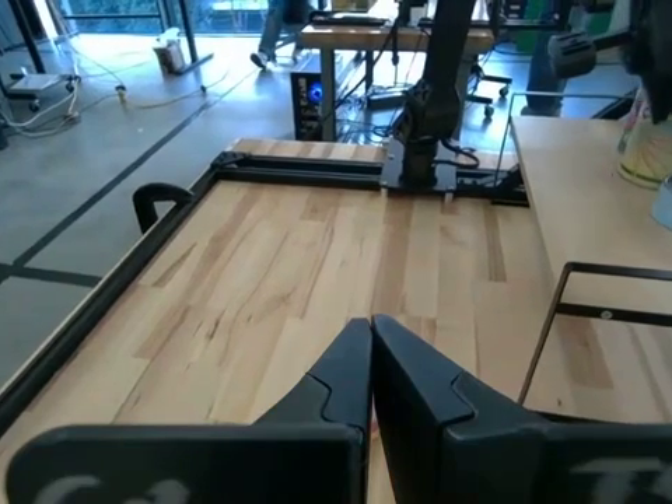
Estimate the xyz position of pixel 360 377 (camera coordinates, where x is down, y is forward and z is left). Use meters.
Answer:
(0.020, 0.074, -0.004)

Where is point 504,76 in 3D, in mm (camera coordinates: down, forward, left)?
(-1394, 3631, -1337)

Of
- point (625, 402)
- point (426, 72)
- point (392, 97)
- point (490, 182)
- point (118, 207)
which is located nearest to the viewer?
point (625, 402)

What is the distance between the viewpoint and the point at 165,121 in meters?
3.40

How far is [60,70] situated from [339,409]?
16.753ft

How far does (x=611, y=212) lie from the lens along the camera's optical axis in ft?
1.46

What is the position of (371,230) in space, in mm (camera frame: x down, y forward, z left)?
(-33, 698, -54)

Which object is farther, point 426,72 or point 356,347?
point 426,72

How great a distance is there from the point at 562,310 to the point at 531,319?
0.20 m

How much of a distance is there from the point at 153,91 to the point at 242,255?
12.701 feet

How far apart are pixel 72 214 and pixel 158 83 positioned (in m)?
2.28

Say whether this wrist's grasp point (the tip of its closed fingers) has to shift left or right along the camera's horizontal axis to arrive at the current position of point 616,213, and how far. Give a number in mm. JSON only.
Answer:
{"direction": "right", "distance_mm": 264}

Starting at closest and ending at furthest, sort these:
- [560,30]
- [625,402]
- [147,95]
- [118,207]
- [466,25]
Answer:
[625,402] < [466,25] < [560,30] < [118,207] < [147,95]

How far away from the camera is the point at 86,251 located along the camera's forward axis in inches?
82.48

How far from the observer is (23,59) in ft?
13.43

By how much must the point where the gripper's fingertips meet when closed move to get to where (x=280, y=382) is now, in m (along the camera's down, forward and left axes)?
(0.117, 0.363, 0.066)

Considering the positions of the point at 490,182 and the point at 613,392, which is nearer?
the point at 613,392

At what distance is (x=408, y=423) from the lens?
0.07 m

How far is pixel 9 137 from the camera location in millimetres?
3224

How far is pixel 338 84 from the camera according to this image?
226.4cm

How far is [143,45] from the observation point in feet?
16.35

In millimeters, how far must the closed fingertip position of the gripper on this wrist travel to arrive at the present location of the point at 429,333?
433

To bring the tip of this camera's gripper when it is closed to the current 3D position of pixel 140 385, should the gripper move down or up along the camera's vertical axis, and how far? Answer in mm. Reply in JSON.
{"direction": "down", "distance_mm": 121}

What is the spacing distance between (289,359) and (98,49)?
5.72 meters

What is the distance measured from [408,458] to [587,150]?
58.7 centimetres

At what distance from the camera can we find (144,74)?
437.6 centimetres
